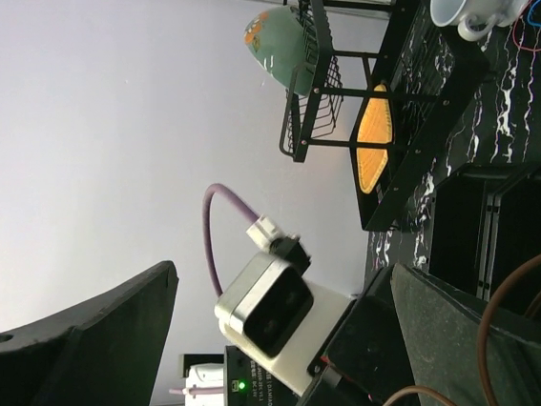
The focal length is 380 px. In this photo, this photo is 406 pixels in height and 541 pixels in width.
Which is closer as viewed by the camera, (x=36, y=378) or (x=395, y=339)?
(x=36, y=378)

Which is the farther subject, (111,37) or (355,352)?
(111,37)

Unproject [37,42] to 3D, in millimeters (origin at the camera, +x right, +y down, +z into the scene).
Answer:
(-487, -337, 810)

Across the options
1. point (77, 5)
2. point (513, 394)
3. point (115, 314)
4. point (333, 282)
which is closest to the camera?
point (513, 394)

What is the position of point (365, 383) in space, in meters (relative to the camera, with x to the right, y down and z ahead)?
(0.048, 0.091, 0.183)

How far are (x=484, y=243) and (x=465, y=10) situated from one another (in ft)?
0.949

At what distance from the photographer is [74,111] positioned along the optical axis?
84.0 centimetres

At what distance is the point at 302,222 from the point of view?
3.137 ft

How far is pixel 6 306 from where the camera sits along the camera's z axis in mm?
883

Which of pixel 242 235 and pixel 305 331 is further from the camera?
pixel 242 235

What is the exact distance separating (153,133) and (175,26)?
0.792 feet

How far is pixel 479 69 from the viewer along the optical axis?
18.75 inches

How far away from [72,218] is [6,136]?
218 millimetres

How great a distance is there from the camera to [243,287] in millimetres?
196

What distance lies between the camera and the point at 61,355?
7.3cm

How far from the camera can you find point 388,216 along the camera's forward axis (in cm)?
73.1

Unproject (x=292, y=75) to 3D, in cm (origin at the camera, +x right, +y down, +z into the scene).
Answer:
(3.4, -19.2, 56.8)

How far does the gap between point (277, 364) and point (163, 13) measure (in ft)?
2.743

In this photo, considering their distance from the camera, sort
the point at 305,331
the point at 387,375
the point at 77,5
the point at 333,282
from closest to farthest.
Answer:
the point at 387,375, the point at 305,331, the point at 77,5, the point at 333,282

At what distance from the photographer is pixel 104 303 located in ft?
0.309

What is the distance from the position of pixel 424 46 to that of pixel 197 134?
1.692 feet

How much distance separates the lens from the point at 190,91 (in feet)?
2.848

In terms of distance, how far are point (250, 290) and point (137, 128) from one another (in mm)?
761
